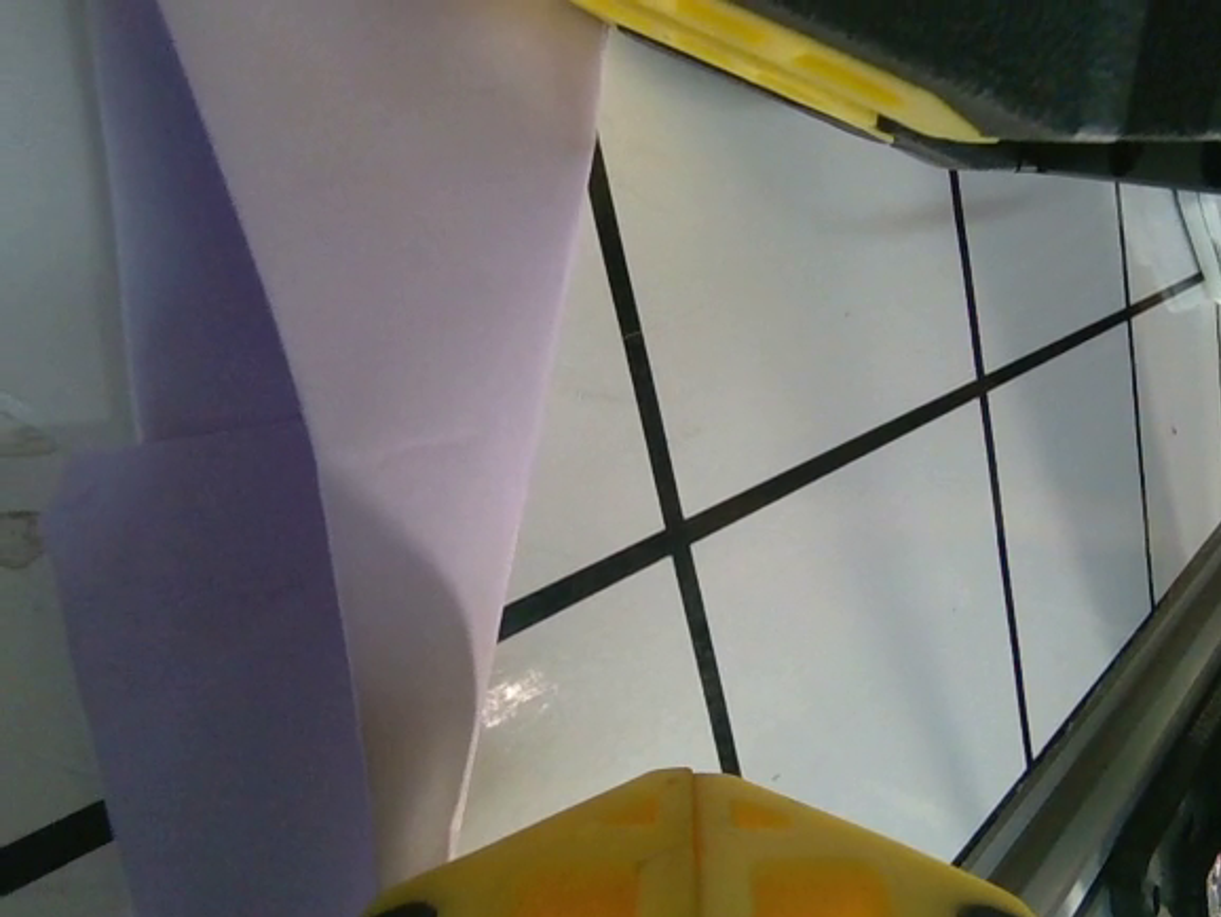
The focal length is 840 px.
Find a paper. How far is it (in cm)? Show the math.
Position in the image: (320, 423)
Edges: (63, 482), (518, 521)
Size in pixels = √((518 − 63)² + (521 − 482)²) = 457 px
Physical size ≈ 4.7 cm
Depth = focal length × physical size ÷ size in pixels = 840 × 4.7 ÷ 457 = 8.6 cm
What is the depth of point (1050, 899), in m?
0.22
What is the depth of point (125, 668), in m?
0.08
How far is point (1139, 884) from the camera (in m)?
0.25
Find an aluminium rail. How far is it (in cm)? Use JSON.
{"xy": [1141, 721], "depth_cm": 27.5}
